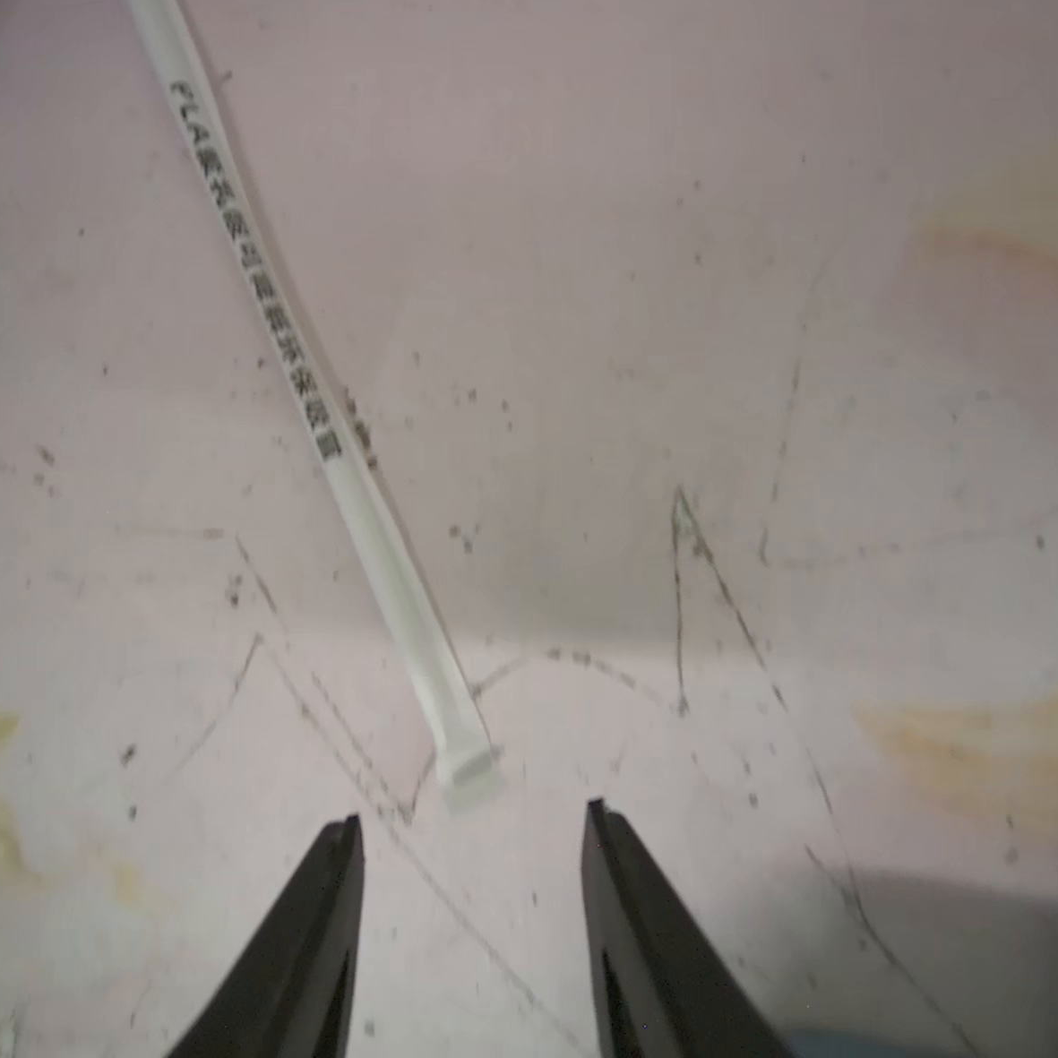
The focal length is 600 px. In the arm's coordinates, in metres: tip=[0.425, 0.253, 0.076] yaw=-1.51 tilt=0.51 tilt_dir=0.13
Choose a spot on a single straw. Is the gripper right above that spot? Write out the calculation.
Single straw: at (322, 446)
Spot straight below the gripper: (478, 745)
Offset right in the image ≈ -0.039 m
Offset up in the image ≈ 0.068 m
Image right, in the arm's axes = (cos(yaw), sin(yaw)) = (cos(-1.51), sin(-1.51)) = (0.061, -0.998)
Image up, in the arm's axes = (-sin(yaw), cos(yaw)) = (0.998, 0.061)
Move = offset right × image right + offset up × image up = -0.039 × (0.061, -0.998) + 0.068 × (0.998, 0.061) = (0.065, 0.043) m
New position = tip + move = (0.425, 0.253) + (0.065, 0.043) = (0.490, 0.296) m
Length of the move = √(0.065² + 0.043²) = 0.078 m
Lined up (within 0.02 m)? 0.078 ≥ 0.02, so no
